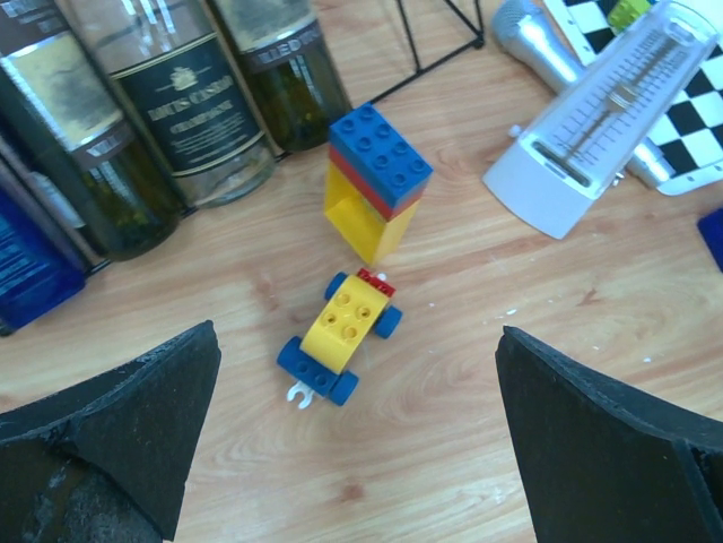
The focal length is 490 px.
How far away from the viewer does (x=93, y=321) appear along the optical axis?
0.385 metres

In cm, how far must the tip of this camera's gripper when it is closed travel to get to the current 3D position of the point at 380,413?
25.4

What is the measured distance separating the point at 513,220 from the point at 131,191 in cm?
32.1

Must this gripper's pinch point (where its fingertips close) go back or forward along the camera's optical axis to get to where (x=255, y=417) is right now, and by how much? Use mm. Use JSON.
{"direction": "forward", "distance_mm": 226}

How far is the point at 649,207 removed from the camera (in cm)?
46.8

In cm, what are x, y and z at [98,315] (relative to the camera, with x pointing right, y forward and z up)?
(-21.0, 38.7, -3.5)

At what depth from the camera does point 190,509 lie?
35.1cm

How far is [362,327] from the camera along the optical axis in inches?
12.51

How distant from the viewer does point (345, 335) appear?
0.311 m

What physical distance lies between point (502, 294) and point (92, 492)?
1.267 ft

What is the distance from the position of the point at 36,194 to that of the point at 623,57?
1.337 ft

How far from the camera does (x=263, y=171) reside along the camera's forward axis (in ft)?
1.266

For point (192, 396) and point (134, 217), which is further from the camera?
point (134, 217)

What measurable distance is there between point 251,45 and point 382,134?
13.3cm

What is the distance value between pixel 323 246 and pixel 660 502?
0.367 m

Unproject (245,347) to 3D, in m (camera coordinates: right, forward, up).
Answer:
(-0.093, 0.391, -0.061)

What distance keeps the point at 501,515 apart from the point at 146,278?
1.109 feet

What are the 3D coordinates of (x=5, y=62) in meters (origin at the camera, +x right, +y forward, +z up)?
(-0.204, 0.278, 0.120)

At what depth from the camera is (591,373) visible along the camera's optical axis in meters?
0.104

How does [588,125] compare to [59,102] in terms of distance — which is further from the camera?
[588,125]

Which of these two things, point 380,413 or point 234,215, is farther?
point 234,215

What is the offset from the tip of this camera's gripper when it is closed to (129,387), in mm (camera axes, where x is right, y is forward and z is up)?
(-43, -57, -3)

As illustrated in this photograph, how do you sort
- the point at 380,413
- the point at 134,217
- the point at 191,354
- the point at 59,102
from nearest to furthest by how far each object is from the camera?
the point at 191,354 → the point at 59,102 → the point at 134,217 → the point at 380,413

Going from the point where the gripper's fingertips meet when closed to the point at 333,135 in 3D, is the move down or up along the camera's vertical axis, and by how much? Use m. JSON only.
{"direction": "up", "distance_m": 0.105}

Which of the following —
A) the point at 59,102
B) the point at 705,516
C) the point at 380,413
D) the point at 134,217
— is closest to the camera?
the point at 705,516

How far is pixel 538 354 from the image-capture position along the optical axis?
11.7 cm

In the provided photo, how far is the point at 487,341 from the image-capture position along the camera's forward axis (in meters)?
0.412
